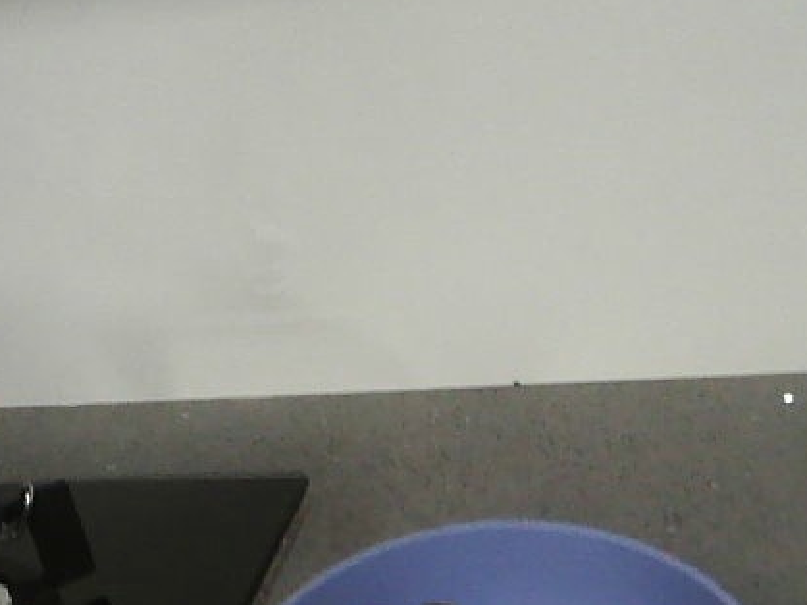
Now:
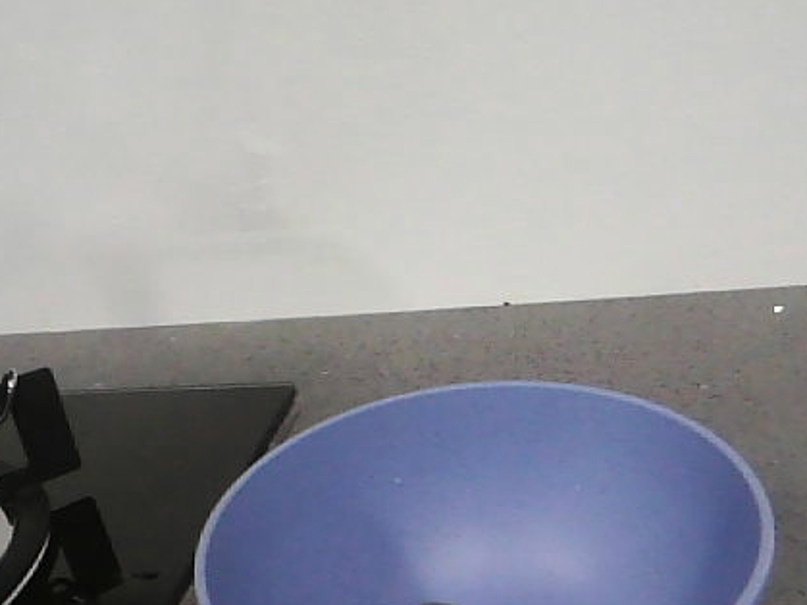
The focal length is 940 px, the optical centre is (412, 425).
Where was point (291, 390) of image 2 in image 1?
[303, 481]
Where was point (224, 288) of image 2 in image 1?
[236, 364]
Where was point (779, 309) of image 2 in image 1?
[789, 398]
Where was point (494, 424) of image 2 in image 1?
[508, 559]
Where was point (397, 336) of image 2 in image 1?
[408, 419]
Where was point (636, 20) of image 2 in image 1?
[646, 115]
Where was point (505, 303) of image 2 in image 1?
[515, 383]
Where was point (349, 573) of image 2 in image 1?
out of view
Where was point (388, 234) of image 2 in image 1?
[399, 315]
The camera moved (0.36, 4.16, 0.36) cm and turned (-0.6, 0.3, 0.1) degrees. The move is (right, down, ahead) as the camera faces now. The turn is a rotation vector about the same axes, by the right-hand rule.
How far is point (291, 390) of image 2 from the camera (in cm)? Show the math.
In image 1: (303, 481)
Lens distortion: small
With the camera's turn undone = (303, 481) rotated by (0.6, -0.3, -0.1) degrees = (298, 471)
Parallax in y = 471 - 390 = 81 px
Pixels from centre = 471 - 425 = 46 px
Depth = (focal length × move down - pixels from centre × move ahead) / parallax = (940 × 4.16 - 46 × 0.36) / 81 = (3910.4 - 16.56) / 81 = 3893.84 / 81 = 48.1 cm
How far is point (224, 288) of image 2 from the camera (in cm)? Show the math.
In image 1: (236, 364)
Lens distortion: small
With the camera's turn undone = (236, 364) rotated by (0.6, -0.3, -0.1) degrees = (231, 354)
Parallax in y = 354 - 288 = 66 px
Pixels from centre = 354 - 425 = -71 px
Depth = (focal length × move down - pixels from centre × move ahead) / parallax = (940 × 4.16 - (-71) × 0.36) / 66 = (3910.4 - (-25.56)) / 66 = 3935.96 / 66 = 59.6 cm
